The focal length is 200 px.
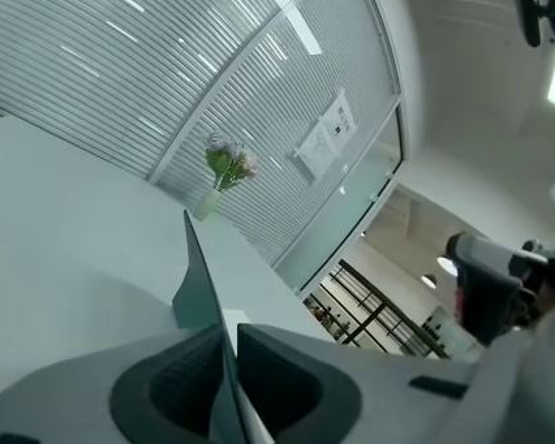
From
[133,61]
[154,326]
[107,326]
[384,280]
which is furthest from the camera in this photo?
[384,280]

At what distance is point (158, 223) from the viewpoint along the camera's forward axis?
1.349 ft

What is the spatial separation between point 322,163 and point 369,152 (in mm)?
705

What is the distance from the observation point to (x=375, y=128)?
1.432m

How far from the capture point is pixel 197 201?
810mm

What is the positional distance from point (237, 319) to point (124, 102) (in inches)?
27.98

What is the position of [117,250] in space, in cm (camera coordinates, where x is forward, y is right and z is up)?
(23.4, -24.2, -4.5)

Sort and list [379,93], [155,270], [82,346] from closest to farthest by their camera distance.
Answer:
[82,346] < [155,270] < [379,93]

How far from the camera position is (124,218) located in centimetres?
31.8

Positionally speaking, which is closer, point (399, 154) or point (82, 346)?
point (82, 346)

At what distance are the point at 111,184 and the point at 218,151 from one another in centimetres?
33.9

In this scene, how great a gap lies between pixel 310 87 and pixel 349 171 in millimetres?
718

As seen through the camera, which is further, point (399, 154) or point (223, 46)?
point (399, 154)

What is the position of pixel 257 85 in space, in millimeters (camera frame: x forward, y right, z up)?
(716, -57, 562)

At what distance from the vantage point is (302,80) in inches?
33.00

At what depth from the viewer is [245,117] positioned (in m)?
0.760

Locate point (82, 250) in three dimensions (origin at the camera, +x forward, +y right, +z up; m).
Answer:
(0.176, -0.254, -0.039)

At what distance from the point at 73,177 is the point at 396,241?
5.880 m

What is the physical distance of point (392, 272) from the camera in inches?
201.54

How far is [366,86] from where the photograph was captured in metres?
1.145

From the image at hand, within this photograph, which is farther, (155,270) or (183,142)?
(183,142)

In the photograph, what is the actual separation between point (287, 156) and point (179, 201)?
605 mm

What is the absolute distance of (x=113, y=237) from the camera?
0.248 metres
